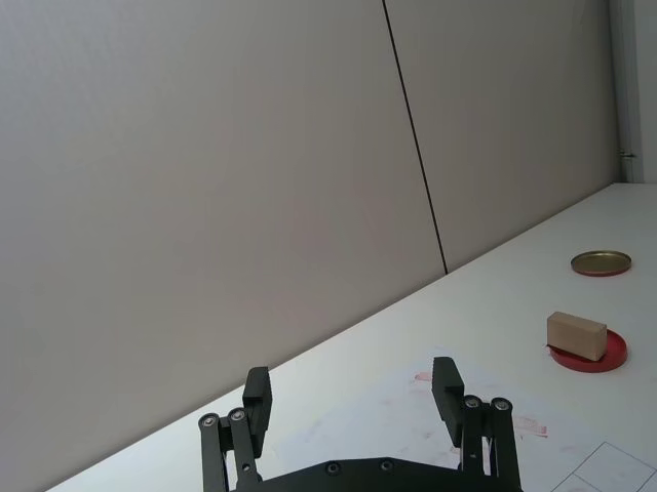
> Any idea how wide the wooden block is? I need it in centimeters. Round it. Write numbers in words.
Three centimetres.
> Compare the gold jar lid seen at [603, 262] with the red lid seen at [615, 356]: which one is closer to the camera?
The red lid.
